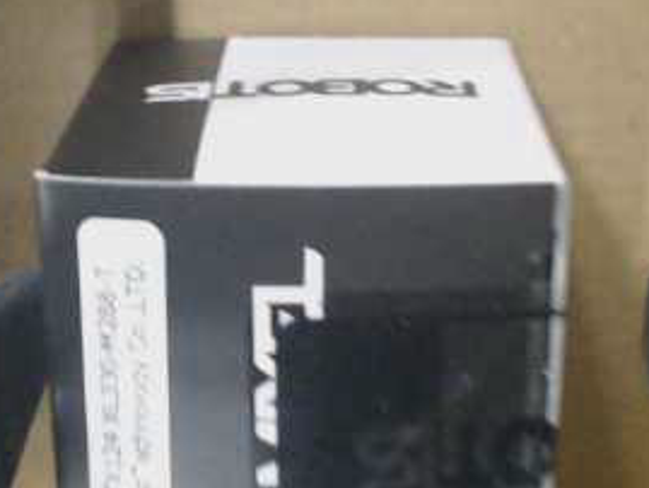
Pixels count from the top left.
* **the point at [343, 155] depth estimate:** 14.0 cm
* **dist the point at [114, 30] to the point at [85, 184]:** 5.5 cm
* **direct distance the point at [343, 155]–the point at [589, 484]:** 8.4 cm
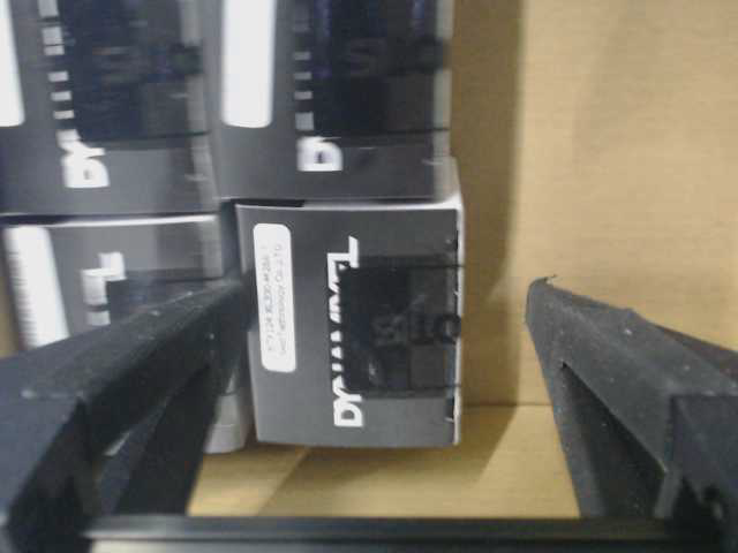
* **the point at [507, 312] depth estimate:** 21.5 cm
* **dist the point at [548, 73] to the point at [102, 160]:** 11.1 cm
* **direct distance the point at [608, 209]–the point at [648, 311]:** 3.4 cm
